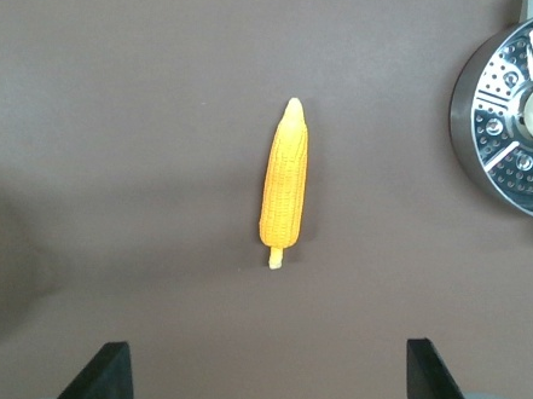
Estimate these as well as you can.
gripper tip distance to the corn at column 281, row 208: 0.391m
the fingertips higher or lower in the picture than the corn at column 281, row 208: lower
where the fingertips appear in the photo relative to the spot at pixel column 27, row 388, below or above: above
